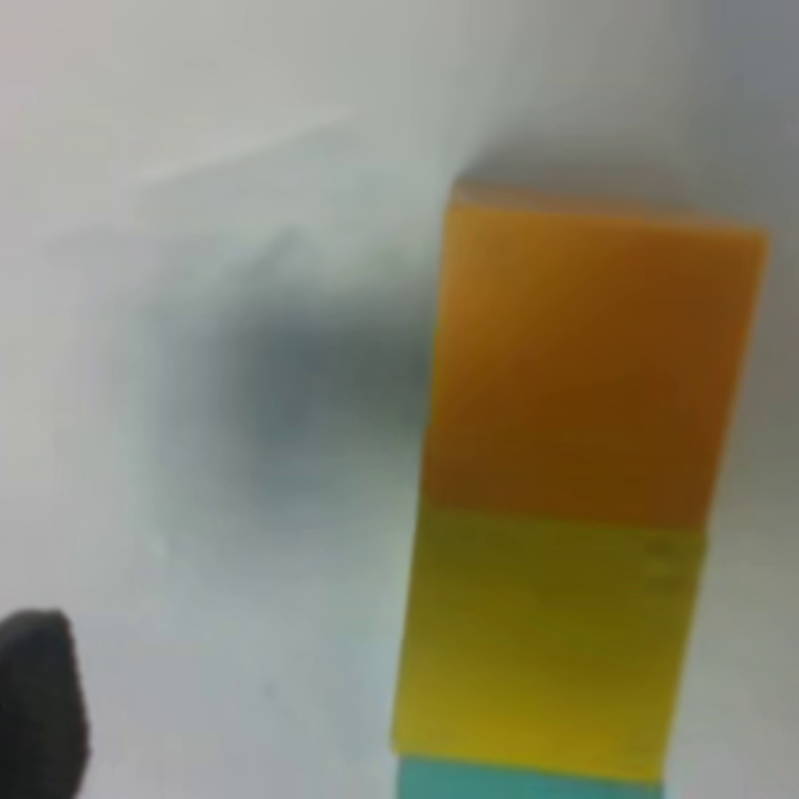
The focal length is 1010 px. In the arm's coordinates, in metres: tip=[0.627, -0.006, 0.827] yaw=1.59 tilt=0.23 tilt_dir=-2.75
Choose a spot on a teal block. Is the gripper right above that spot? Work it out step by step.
Teal block: pixel (415, 769)
Where the gripper would land: (459, 594)
Error right in the picture ≈ -0.005 m
Error up in the picture ≈ -0.025 m
Picture right, in the arm's axes = (cos(yaw), sin(yaw)) = (cos(1.59), sin(1.59)) = (-0.019, 1.000)
Picture up, in the arm's axes = (-sin(yaw), cos(yaw)) = (-1.000, -0.019)
Move = error right × picture right + error up × picture up = -0.005 × (-0.019, 1.000) + (-0.025) × (-1.000, -0.019) = (0.025, -0.005) m
Target = tip + move = (0.627, -0.006) + (0.025, -0.005) = (0.652, -0.011) m
Length of the move = √(0.025² + (-0.005)²) = 0.025 m
Lined up (within 0.02 m)? 0.025 ≥ 0.02, so no
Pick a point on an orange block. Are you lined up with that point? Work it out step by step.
Orange block: pixel (591, 337)
Where the gripper would land: (459, 594)
Error right in the picture ≈ 0.017 m
Error up in the picture ≈ 0.036 m
Picture right, in the arm's axes = (cos(yaw), sin(yaw)) = (cos(1.59), sin(1.59)) = (-0.019, 1.000)
Picture up, in the arm's axes = (-sin(yaw), cos(yaw)) = (-1.000, -0.019)
Move = error right × picture right + error up × picture up = 0.017 × (-0.019, 1.000) + 0.036 × (-1.000, -0.019) = (-0.036, 0.016) m
Target = tip + move = (0.627, -0.006) + (-0.036, 0.016) = (0.591, 0.010) m
Length of the move = √((-0.036)² + 0.016²) = 0.039 m
Lined up (within 0.02 m)? 0.039 ≥ 0.02, so no
